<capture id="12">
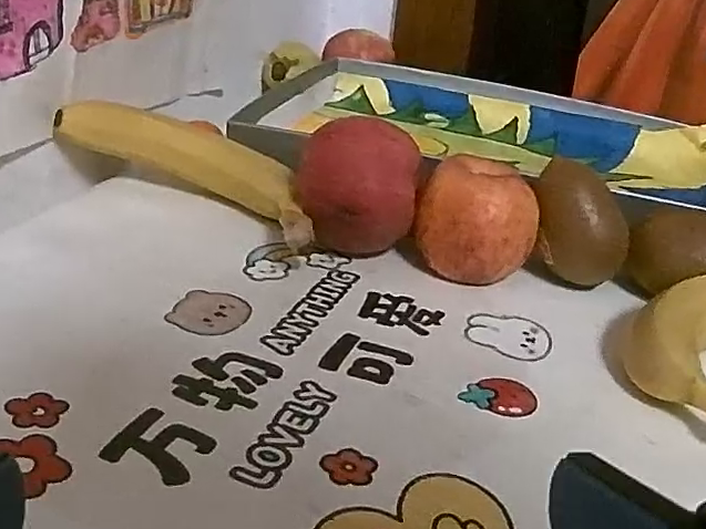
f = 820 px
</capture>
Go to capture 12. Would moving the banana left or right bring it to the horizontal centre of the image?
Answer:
Right.
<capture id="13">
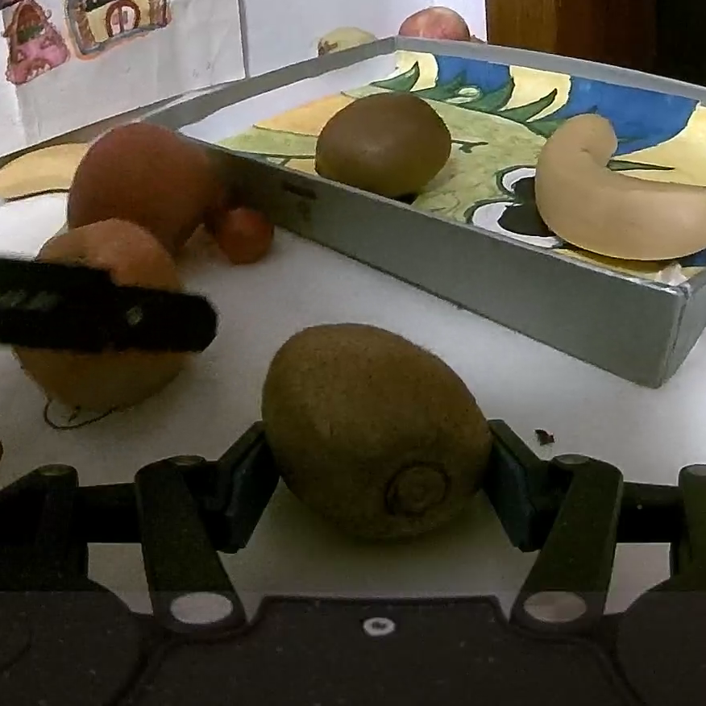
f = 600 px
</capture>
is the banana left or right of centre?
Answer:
Right.
